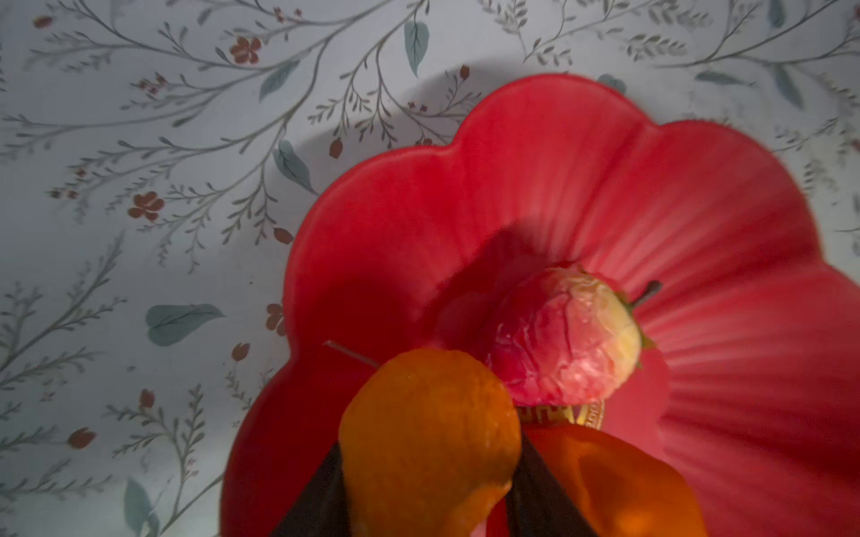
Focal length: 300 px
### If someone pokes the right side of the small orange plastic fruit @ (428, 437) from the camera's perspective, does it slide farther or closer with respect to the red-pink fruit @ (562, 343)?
farther

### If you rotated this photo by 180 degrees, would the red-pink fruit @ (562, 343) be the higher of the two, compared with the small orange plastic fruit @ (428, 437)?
no

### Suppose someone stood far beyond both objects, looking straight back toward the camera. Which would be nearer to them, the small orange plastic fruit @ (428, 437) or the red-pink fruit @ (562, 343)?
the red-pink fruit

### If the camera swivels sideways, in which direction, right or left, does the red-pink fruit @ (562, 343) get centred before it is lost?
right

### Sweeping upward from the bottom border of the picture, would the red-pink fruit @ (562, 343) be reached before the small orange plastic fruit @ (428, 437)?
no

